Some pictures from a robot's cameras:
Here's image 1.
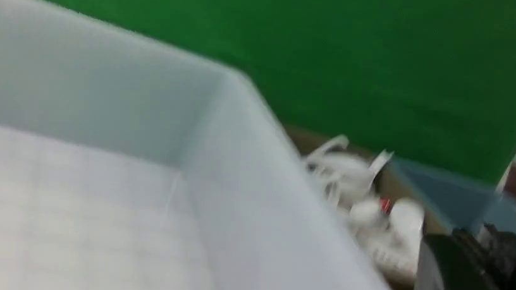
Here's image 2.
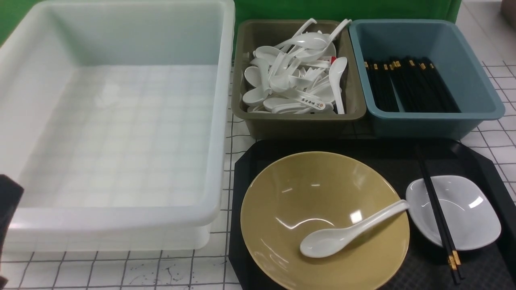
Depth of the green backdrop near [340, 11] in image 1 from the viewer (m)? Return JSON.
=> {"estimate_m": 0.716}
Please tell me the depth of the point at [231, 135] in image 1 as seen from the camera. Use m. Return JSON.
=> {"estimate_m": 0.613}
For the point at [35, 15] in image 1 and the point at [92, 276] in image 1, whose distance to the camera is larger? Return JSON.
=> {"estimate": "point at [35, 15] in image 1"}
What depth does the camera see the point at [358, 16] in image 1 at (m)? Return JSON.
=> {"estimate_m": 0.723}
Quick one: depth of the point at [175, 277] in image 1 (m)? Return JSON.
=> {"estimate_m": 0.518}
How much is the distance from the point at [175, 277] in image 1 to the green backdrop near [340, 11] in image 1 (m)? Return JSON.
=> {"estimate_m": 0.392}
